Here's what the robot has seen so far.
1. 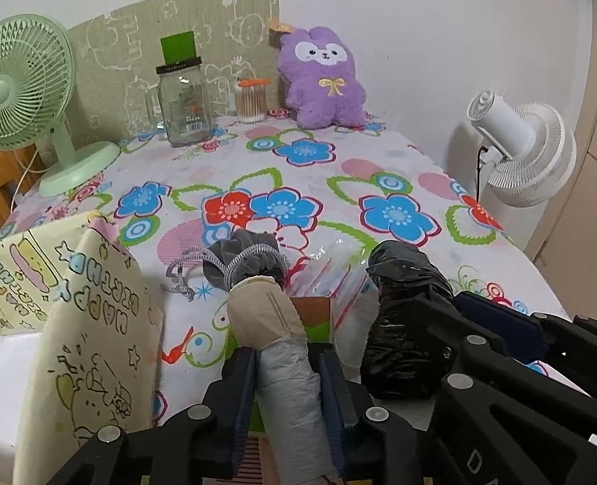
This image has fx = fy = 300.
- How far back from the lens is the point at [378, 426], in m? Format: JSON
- {"answer_m": 0.065}
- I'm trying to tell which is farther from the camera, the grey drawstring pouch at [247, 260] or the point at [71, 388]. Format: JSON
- {"answer": "grey drawstring pouch at [247, 260]"}
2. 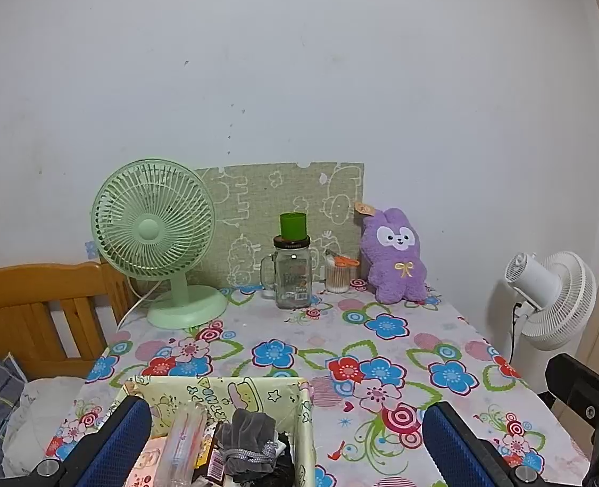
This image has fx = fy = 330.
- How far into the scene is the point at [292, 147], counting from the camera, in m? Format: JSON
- {"answer_m": 0.711}
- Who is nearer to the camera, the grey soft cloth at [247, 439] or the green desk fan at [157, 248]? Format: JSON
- {"answer": "grey soft cloth"}
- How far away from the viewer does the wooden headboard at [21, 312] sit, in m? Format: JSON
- {"answer_m": 0.667}
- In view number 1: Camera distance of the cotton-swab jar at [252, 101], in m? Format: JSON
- {"answer_m": 0.478}
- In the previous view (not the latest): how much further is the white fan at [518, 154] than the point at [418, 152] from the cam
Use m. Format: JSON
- {"answer_m": 0.117}
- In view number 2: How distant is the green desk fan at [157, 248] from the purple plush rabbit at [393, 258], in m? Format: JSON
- {"answer_m": 0.465}
